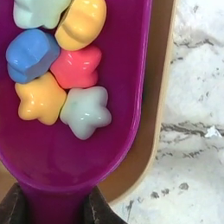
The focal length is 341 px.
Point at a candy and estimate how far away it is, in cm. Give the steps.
Pixel: (54, 58)
Edges: (7, 67), (55, 41)
Apparent span = √((55 − 7)² + (67 − 41)²) = 55 px
Physical span ≈ 2.1 cm
Distance = focal length × physical span / apparent span = 341 × 2.1 / 55 = 13.0 cm
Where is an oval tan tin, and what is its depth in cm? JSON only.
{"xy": [164, 65], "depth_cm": 13.4}
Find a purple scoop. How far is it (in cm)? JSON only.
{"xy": [128, 15], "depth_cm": 12.0}
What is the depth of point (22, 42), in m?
0.125
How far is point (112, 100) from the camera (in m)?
0.138
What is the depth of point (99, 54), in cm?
13.4
